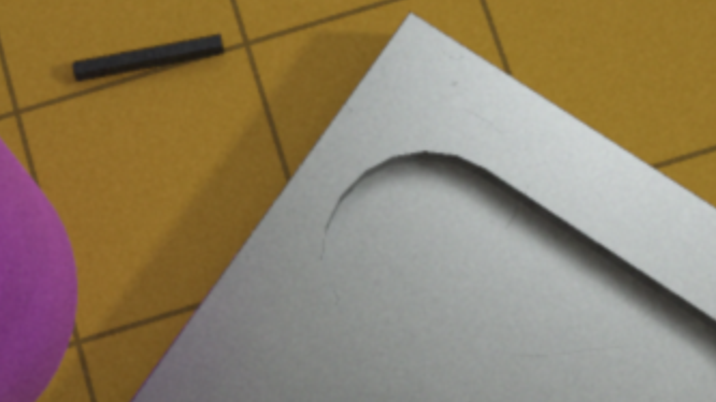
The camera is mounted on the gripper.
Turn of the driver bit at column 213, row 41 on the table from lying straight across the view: 11°
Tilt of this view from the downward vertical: 12°
